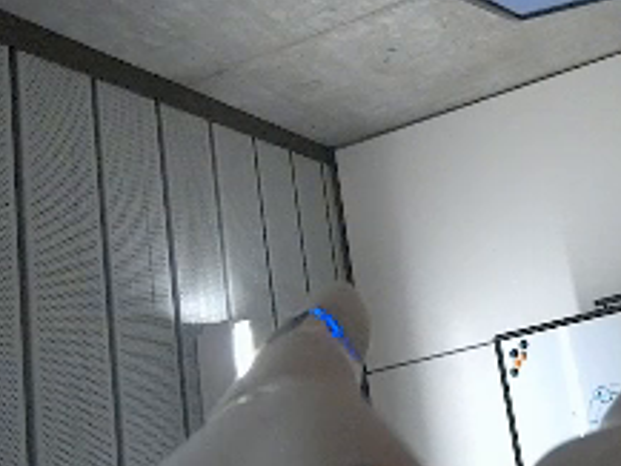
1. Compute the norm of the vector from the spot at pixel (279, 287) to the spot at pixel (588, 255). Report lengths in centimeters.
103.2 cm
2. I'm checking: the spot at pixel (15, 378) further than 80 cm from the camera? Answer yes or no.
yes
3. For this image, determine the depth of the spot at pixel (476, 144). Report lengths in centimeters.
232.2 cm
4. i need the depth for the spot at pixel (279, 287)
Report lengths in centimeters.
227.6 cm
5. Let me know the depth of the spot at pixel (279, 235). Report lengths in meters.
2.340 m
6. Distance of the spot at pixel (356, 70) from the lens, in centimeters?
213.2 cm
